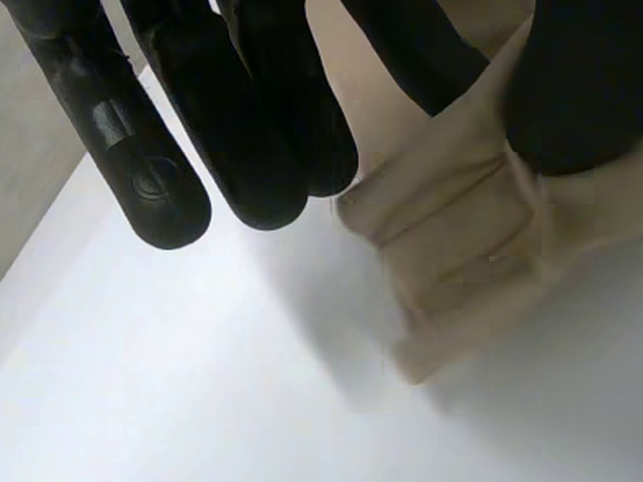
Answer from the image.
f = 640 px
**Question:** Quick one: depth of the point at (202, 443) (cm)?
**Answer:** Its depth is about 19.8 centimeters.

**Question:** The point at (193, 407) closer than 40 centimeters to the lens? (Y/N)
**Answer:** Y

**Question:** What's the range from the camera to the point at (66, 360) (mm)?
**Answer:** 325 millimeters or so.

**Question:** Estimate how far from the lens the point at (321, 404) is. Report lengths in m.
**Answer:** I'd estimate 0.166 meters.

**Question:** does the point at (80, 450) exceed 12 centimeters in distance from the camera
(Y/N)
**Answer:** Y

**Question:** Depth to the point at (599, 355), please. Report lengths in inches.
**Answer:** Approximately 4.6 inches.

